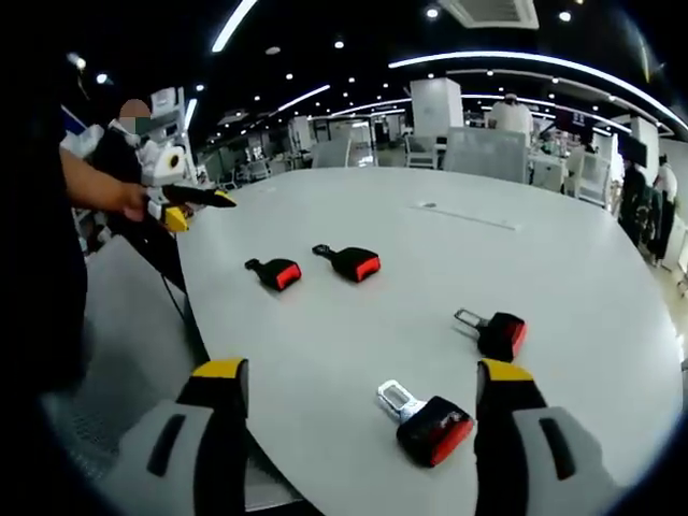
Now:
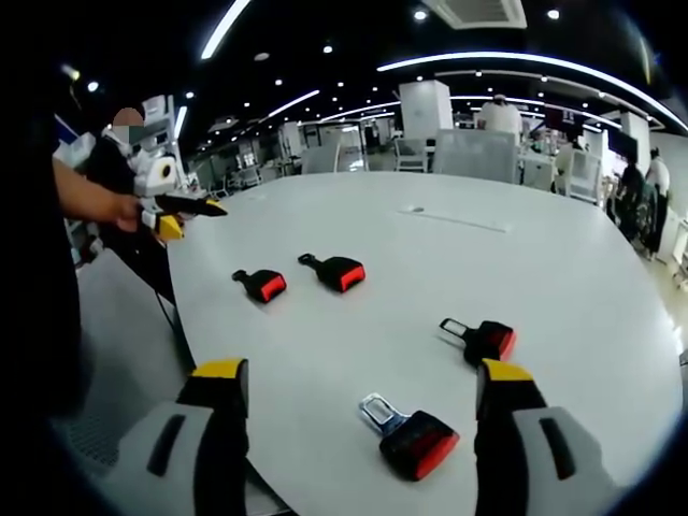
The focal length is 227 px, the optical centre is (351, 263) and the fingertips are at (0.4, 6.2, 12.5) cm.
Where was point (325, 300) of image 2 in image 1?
[340, 290]
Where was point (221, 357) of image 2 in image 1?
[224, 355]
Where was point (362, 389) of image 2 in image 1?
[378, 378]
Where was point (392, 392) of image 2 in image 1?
[409, 379]
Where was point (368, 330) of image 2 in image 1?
[383, 320]
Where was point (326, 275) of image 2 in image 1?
[341, 266]
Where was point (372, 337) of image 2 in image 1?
[388, 326]
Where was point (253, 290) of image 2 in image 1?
[267, 278]
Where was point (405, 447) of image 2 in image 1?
[421, 433]
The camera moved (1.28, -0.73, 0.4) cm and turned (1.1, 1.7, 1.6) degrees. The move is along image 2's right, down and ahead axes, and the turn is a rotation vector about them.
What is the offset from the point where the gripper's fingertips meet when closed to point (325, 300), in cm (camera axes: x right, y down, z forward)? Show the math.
In image 1: (340, 290)
Lens distortion: small
Without the rotation = (340, 290) rotated by (-1.1, -1.7, -1.6) degrees = (334, 295)
Shift in x = 334 − 325 = 9 px, too small to triangulate
Depth by eye ≈ 32.0 cm
Right of the camera ≈ -3.8 cm
Down from the camera ≈ 5.3 cm
From the fingertips = (right, down, depth) − fingertips = (-3.8, 5.3, 32.0) − (0.4, 6.2, 12.5) = (-4.2, -0.9, 19.5) cm
Between the fingers? no
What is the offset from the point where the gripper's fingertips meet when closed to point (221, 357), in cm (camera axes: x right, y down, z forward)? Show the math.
In image 1: (224, 355)
Lens distortion: too large to triangulate
Depth by eye ≈ 24.0 cm
Right of the camera ≈ -16.7 cm
Down from the camera ≈ 12.1 cm
From the fingertips = (right, down, depth) − fingertips = (-16.7, 12.1, 24.0) − (0.4, 6.2, 12.5) = (-17.1, 5.9, 11.5) cm
Between the fingers? no
